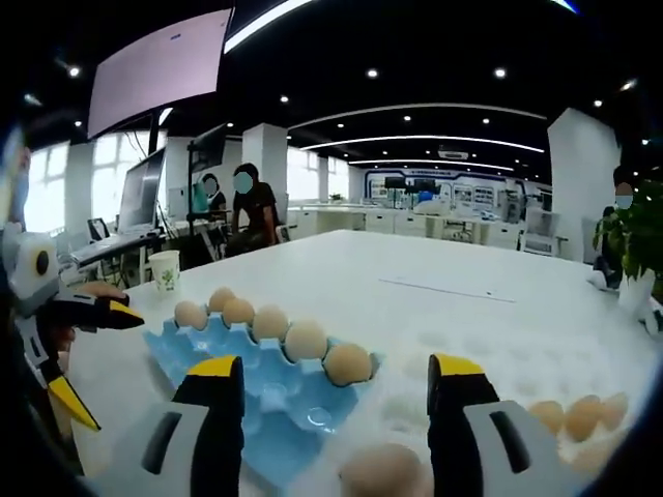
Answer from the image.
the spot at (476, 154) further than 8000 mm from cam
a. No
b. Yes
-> a. No
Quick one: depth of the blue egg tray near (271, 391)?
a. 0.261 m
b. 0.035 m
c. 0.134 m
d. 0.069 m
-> c. 0.134 m
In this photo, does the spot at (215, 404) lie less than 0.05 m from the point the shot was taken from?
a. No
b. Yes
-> a. No
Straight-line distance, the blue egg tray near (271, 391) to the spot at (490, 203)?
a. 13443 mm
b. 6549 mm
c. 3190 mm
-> b. 6549 mm
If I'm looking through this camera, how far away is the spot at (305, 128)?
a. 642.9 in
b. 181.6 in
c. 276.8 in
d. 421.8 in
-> b. 181.6 in
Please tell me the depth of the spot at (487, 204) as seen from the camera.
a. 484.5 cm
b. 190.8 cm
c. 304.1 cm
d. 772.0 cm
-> a. 484.5 cm
